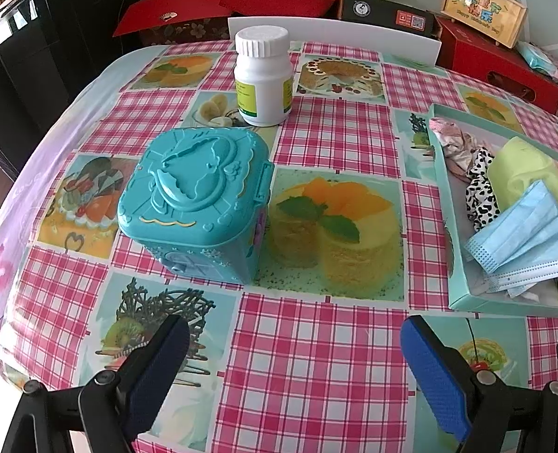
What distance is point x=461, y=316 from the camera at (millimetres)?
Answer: Point x=461, y=316 sits about 179 mm away.
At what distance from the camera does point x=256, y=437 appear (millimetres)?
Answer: Looks like 142 mm.
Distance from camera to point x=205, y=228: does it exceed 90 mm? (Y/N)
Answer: Y
